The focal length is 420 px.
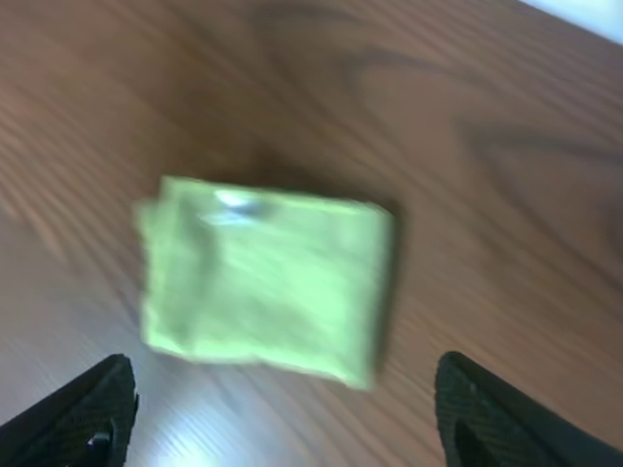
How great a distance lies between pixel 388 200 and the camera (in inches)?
11.61

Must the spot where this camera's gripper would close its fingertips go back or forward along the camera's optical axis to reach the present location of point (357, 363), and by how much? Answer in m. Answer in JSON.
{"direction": "forward", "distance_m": 0.156}

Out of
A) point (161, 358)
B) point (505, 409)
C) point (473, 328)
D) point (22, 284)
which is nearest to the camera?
point (505, 409)

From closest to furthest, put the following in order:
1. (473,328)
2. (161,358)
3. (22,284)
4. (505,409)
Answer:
(505,409) < (473,328) < (161,358) < (22,284)

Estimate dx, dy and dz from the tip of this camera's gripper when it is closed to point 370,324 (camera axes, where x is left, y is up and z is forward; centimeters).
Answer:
(-4.2, -2.0, 16.1)

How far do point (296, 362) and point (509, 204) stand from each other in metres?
0.17

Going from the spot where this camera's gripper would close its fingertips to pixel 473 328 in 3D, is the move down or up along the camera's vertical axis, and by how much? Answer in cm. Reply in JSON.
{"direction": "down", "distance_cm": 2.6}

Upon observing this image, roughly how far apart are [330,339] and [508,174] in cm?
16.1

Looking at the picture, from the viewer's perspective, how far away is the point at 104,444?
0.08m

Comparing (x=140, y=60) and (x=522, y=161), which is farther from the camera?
(x=140, y=60)

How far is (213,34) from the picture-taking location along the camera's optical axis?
0.33 metres

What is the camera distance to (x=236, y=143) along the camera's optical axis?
31.6 cm

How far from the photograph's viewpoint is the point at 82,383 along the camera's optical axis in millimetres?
76

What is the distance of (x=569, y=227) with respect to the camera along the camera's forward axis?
0.28 m

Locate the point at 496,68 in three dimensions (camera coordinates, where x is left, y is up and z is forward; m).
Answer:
(-0.127, 0.115, 0.300)

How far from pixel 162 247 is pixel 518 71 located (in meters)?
0.26

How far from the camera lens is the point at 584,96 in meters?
0.29

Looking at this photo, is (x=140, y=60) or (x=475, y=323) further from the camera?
(x=140, y=60)

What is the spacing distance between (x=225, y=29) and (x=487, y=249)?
25.9cm

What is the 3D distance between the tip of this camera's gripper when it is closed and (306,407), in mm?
202

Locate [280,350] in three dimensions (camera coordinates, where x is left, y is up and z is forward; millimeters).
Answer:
(18, -69, 249)

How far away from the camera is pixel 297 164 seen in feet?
1.01

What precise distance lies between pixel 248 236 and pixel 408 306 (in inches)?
4.54

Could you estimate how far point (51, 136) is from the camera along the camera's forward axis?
0.34m

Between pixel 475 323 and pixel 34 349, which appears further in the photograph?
pixel 34 349

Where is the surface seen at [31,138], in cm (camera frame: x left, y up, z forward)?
(24.1, 8.2, 34.2)

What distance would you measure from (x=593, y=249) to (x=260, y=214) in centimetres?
20.8
